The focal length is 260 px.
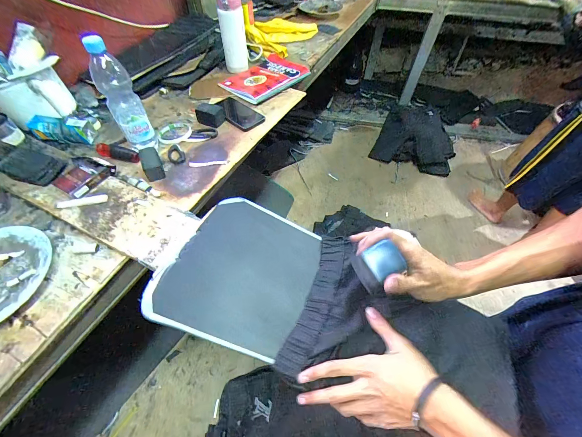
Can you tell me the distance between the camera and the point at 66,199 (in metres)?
0.53

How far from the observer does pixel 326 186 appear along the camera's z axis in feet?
5.45

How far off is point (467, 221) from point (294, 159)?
1099 millimetres

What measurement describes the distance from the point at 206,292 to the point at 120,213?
248 millimetres

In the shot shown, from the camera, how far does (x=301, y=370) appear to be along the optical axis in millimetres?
360

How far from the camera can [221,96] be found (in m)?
0.80

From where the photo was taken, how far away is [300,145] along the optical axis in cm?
177.1

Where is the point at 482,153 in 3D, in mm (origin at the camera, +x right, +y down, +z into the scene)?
(1304, -442, 1782)

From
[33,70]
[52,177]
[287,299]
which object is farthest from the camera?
[33,70]

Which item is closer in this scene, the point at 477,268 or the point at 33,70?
the point at 477,268

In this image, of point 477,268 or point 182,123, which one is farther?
point 182,123

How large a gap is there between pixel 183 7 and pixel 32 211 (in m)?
1.04

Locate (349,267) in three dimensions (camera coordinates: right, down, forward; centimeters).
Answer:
(9.7, 8.2, 43.6)

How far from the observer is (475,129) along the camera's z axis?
1.93 m

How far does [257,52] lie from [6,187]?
81.6 centimetres

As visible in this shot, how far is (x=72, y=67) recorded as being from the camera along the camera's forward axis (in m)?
0.76

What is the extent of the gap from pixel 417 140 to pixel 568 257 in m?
1.67

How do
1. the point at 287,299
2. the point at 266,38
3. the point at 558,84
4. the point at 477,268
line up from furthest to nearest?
the point at 558,84 → the point at 266,38 → the point at 287,299 → the point at 477,268

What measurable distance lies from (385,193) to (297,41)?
997 millimetres

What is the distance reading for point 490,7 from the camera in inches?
55.55

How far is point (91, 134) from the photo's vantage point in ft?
2.11

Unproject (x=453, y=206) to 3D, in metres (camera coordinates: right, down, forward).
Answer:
(0.979, -0.073, 1.571)
